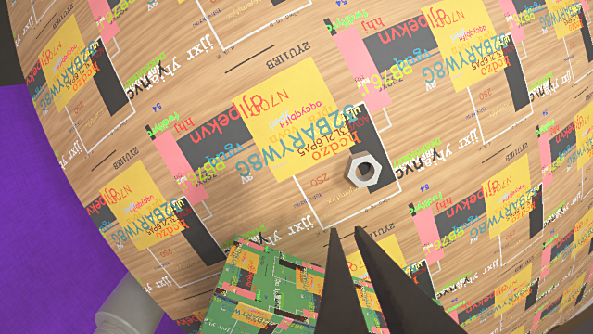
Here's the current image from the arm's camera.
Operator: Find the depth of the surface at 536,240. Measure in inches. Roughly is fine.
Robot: 10 inches
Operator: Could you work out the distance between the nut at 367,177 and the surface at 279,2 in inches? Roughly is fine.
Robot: 6 inches
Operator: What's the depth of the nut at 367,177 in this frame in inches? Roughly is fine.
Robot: 9 inches
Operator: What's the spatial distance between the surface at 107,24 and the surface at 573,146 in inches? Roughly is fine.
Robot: 21 inches
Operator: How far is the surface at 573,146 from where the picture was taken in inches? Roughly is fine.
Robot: 9 inches
